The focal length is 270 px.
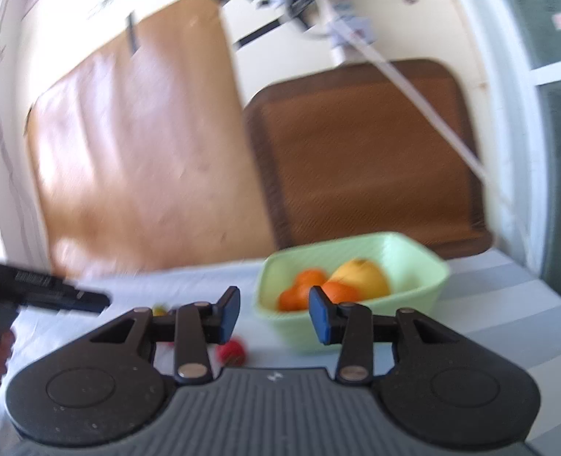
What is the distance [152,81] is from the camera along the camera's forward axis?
0.457 meters

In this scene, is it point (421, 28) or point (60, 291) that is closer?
point (60, 291)

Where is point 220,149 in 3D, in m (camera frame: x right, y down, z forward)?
(-0.106, -0.142, 0.470)

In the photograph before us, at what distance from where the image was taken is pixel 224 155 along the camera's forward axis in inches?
18.61

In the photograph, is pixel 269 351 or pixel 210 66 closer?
pixel 269 351

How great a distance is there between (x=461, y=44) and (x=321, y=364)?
0.551 meters

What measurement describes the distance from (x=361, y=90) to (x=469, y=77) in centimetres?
21.9

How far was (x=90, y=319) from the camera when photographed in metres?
0.351

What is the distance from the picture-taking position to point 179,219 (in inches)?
21.03

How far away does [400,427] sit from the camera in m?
0.038

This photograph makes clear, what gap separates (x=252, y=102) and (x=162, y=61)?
237 millimetres

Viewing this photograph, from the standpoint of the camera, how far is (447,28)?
32.5cm

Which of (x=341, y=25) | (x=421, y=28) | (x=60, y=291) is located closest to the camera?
(x=60, y=291)

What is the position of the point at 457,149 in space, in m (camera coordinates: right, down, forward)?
(0.298, -0.131, 0.375)

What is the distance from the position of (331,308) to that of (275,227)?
0.383 metres

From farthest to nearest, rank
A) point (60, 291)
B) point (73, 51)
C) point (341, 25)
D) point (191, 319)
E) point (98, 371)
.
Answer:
point (73, 51), point (341, 25), point (60, 291), point (191, 319), point (98, 371)

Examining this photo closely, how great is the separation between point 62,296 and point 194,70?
17.39 inches

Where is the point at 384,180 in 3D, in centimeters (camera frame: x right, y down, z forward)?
(16.8, -7.6, 41.4)

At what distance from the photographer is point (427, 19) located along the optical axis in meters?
0.330

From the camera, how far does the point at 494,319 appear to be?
0.186 meters

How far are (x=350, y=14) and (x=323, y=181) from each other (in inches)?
11.42

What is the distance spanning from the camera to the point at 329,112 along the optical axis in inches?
15.53
